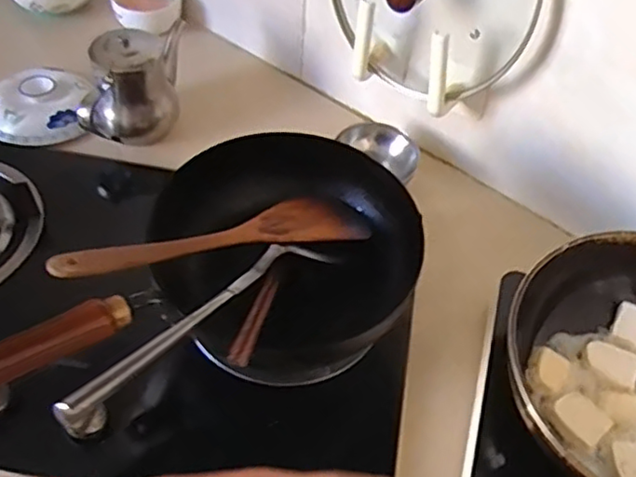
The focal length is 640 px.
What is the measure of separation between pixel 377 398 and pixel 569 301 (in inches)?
9.98

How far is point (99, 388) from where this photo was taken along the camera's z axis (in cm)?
44.4

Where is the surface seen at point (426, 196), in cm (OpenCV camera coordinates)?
(14.4, -5.5, 86.6)

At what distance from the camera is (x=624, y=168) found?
0.762 metres

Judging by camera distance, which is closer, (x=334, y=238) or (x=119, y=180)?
(x=334, y=238)

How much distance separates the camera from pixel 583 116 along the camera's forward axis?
759 millimetres

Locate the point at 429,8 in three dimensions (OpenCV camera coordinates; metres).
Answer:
(0.129, -0.265, 0.771)

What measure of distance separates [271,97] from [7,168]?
1.277 ft

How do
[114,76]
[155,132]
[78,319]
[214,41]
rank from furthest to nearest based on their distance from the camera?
[214,41], [155,132], [114,76], [78,319]

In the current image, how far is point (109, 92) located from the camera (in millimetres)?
835

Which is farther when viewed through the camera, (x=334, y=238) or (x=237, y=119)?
(x=237, y=119)

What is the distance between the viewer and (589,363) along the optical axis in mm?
646

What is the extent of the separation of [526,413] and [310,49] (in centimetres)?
63.6

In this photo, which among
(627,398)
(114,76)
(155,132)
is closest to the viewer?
(627,398)

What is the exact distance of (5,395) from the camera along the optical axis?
0.630m

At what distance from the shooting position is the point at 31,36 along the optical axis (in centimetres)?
111.4

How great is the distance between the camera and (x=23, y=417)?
673 mm

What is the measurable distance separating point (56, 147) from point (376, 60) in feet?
1.486

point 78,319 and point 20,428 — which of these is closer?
point 78,319

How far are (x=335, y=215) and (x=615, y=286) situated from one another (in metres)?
0.291

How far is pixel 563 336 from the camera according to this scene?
2.182 ft

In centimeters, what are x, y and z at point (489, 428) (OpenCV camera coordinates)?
(17.5, 19.4, 64.3)

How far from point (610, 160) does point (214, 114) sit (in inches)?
21.15
